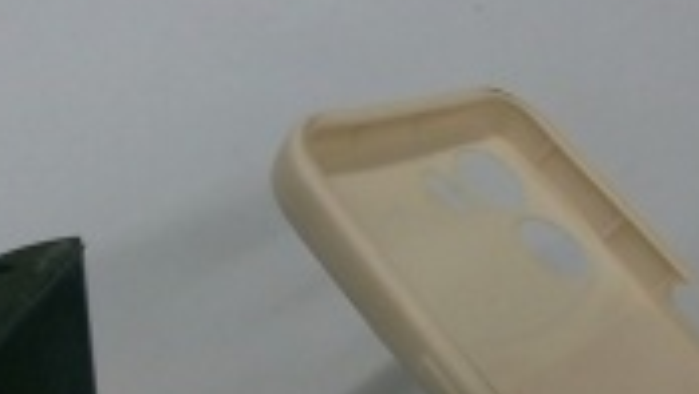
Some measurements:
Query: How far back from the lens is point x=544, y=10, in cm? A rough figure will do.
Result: 35 cm
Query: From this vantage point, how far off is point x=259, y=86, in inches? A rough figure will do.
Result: 12 in
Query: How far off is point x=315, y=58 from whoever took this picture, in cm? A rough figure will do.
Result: 32 cm
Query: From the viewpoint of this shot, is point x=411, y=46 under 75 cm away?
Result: yes
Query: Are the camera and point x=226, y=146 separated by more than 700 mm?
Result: no
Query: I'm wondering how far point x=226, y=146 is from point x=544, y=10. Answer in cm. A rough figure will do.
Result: 15 cm
